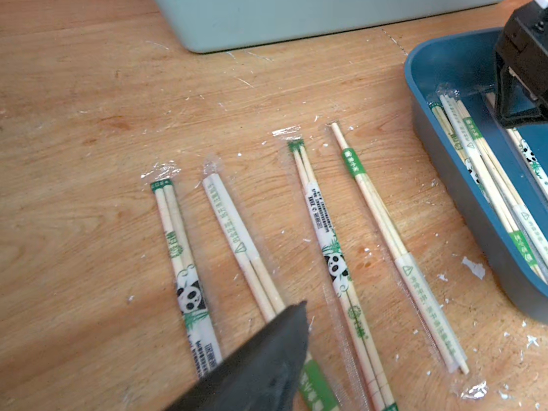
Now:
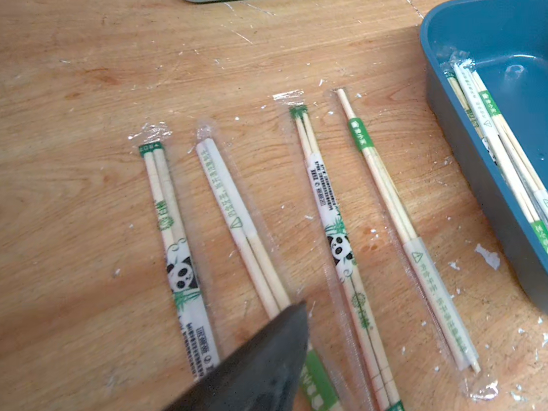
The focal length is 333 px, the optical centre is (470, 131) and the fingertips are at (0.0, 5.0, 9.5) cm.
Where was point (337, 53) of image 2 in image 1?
[330, 91]
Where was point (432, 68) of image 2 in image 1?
[416, 100]
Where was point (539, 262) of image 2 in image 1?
[518, 268]
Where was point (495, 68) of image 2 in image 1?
[477, 96]
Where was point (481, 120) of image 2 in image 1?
[464, 142]
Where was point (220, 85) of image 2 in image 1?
[223, 125]
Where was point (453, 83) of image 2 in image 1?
[438, 111]
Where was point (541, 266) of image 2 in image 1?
[521, 272]
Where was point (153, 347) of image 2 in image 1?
[164, 366]
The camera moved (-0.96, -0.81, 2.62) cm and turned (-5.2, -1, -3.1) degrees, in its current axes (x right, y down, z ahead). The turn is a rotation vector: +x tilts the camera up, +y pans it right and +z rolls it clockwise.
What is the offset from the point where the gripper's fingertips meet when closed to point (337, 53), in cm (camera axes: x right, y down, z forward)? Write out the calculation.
Same point in image 1: (330, 91)
Lens distortion: small
Without the rotation = (330, 91) rotated by (5.2, 1, 3.1) degrees = (338, 53)
Shift in x = 338 − 337 = 1 px, too small to triangulate
Depth by eye ≈ 29.6 cm
Right of the camera ≈ -11.8 cm
Down from the camera ≈ -6.5 cm
Offset = (right, down, depth) − fingertips = (-11.8, -6.5, 29.6) − (0.0, 5.0, 9.5) = (-11.8, -11.5, 20.1) cm
Between the fingers? no
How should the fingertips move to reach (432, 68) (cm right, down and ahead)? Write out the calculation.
Same point in image 1: (416, 100)
Lens distortion: small
Without the rotation = (416, 100) rotated by (5.2, 1, 3.1) degrees = (424, 67)
Shift in x = 424 − 432 = -8 px, too small to triangulate
Depth by eye ≈ 22.5 cm
Right of the camera ≈ -2.6 cm
Down from the camera ≈ -4.0 cm
Offset = (right, down, depth) − fingertips = (-2.6, -4.0, 22.5) − (0.0, 5.0, 9.5) = (-2.6, -9.0, 13.0) cm
Between the fingers? no
